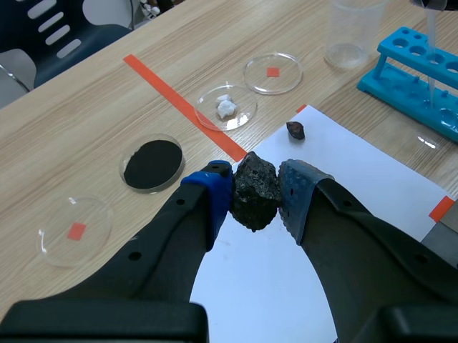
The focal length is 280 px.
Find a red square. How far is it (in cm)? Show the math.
Position in the image: (75, 234)
Edges: (73, 239), (80, 223)
Apparent size = √((80 - 73)² + (239 - 223)²) = 17 px
True size ≈ 2.1 cm
Distance = focal length · true size / apparent size = 280 · 2.1 / 17 = 34.6 cm
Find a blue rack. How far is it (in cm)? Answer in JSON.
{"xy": [399, 88], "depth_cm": 37.6}
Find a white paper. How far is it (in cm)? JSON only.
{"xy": [260, 292], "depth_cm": 28.2}
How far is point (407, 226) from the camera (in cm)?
29.5
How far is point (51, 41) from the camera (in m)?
1.015
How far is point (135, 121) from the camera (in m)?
0.428
